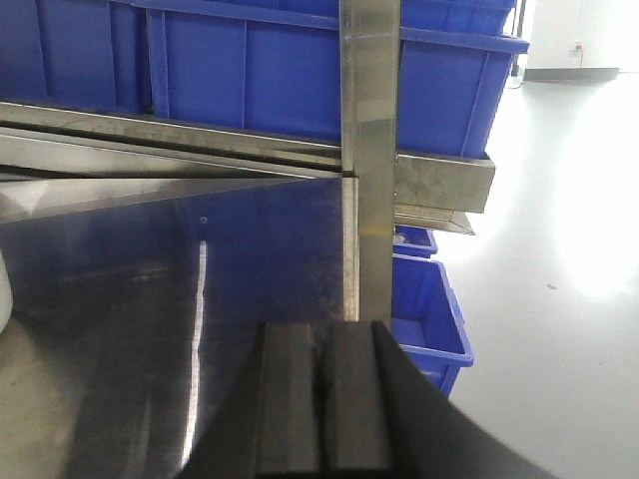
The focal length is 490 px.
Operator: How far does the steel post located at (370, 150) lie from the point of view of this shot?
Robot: The steel post located at (370, 150) is at a depth of 53.8 centimetres.
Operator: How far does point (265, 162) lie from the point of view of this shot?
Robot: Point (265, 162) is at a depth of 62.5 centimetres.
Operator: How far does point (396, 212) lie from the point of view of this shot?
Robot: Point (396, 212) is at a depth of 68.1 centimetres.
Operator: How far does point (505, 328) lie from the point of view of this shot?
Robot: Point (505, 328) is at a depth of 161.1 centimetres.
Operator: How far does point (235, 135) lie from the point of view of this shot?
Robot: Point (235, 135) is at a depth of 60.7 centimetres.
